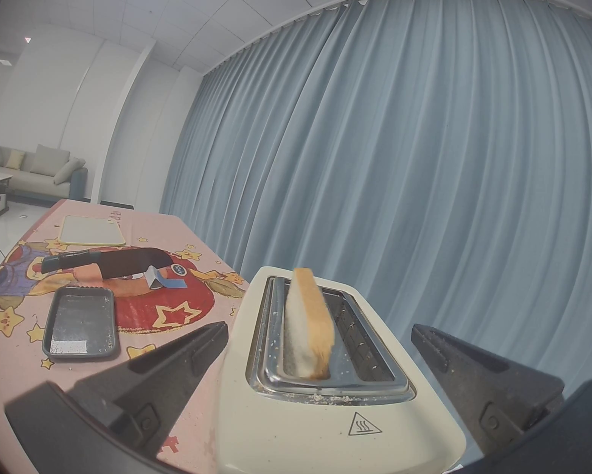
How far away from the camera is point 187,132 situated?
2.767 metres

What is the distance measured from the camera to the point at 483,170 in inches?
20.72

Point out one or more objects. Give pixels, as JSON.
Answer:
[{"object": "toaster", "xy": [322, 417]}, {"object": "bread", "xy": [308, 332]}]

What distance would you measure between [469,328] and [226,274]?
86.2 cm

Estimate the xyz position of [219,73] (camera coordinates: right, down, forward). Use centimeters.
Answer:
(-122.2, -240.7, 232.8)

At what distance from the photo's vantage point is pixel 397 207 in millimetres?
724

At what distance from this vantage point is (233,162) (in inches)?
62.82

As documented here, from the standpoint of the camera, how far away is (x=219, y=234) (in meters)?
1.629

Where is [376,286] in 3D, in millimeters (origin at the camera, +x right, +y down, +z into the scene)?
(333, 212, 767)

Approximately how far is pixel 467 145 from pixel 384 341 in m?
0.829

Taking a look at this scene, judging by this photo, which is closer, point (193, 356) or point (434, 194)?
point (193, 356)

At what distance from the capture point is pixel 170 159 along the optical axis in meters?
3.105

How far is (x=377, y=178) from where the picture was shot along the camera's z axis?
0.801m

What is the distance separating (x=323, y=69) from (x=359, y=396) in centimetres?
151.8

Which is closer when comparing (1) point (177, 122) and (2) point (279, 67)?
(2) point (279, 67)

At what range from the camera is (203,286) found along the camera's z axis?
436mm

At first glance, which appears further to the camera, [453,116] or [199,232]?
[199,232]

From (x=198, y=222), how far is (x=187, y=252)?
1572 millimetres
